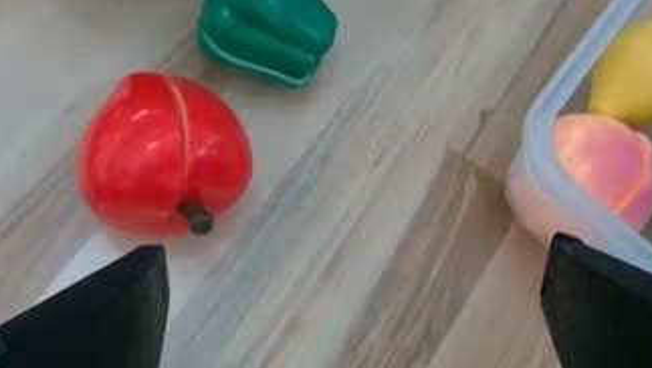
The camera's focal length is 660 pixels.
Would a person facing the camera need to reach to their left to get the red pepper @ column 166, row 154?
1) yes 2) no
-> 2
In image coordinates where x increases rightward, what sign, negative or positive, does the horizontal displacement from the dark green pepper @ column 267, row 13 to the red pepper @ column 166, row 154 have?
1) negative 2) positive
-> 1
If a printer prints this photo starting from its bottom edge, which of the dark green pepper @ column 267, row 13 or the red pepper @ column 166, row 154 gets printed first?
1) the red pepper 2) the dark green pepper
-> 1
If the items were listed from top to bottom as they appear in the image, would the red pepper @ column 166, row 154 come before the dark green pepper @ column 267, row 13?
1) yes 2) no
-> 2
